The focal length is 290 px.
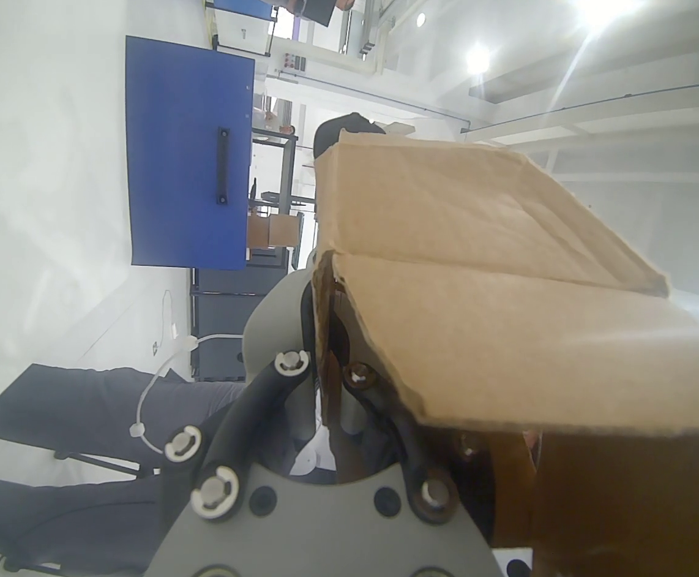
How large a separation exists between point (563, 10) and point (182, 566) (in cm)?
582.2

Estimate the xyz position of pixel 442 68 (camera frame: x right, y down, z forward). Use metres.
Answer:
(1.645, -3.898, 5.260)

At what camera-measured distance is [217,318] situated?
171.02 inches

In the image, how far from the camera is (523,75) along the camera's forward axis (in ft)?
15.294

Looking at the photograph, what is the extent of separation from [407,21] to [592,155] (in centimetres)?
381.4

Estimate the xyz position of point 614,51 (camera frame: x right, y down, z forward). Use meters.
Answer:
(3.373, -3.005, 3.578)

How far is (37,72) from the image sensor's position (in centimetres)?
20.8

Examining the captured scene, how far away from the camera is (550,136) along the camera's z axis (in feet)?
15.462

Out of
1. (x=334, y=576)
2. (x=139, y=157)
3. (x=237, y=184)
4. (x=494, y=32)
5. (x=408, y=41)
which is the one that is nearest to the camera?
(x=334, y=576)

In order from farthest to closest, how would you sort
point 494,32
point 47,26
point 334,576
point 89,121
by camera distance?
point 494,32 > point 89,121 > point 47,26 > point 334,576

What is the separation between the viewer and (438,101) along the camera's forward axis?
17.596 ft

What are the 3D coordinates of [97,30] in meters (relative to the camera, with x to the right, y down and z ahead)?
(-0.290, -0.301, 0.298)

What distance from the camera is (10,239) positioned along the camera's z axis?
19.4cm

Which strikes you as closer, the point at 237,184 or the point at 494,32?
the point at 237,184

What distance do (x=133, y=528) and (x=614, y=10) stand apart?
585.1 cm

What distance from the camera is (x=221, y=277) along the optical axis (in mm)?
4182

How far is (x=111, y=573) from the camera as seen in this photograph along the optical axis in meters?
0.460

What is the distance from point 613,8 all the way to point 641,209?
97.42 inches

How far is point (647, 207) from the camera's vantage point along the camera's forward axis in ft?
12.497

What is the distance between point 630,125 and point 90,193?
223.36 inches

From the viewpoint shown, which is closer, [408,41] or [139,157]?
[139,157]

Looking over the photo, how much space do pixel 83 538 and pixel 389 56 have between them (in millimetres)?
6856

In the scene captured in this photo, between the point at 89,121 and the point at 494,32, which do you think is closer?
the point at 89,121
